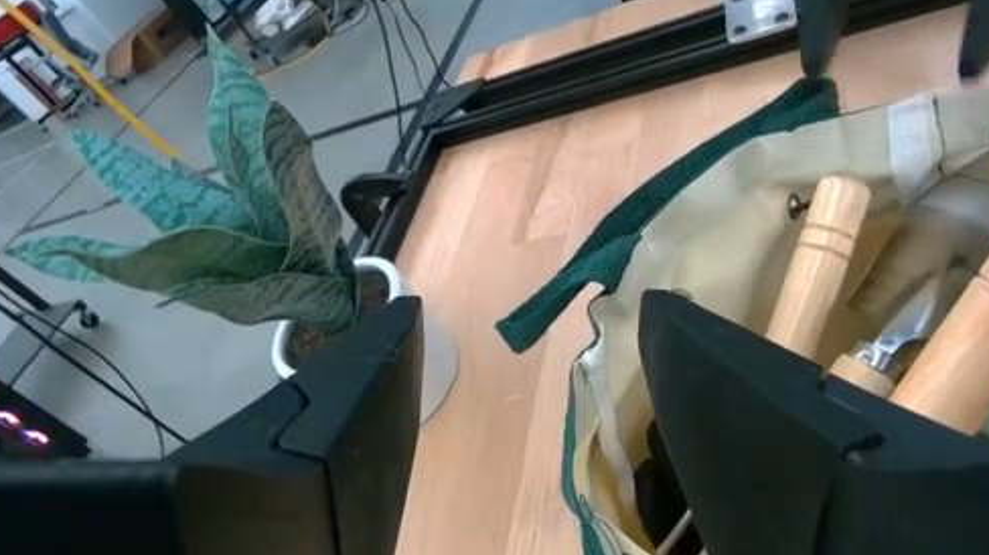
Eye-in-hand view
Q1. How far do the fingertips need to slide left or right to match up with the wooden handle at (840, 201)? Use millimetres.
A1. Right by 115 millimeters.

Q2. How far is the wooden handle at (840, 201) in front of your fingers, counting only the gripper's forward direction? Use millimetres.
A2. 109 millimeters.

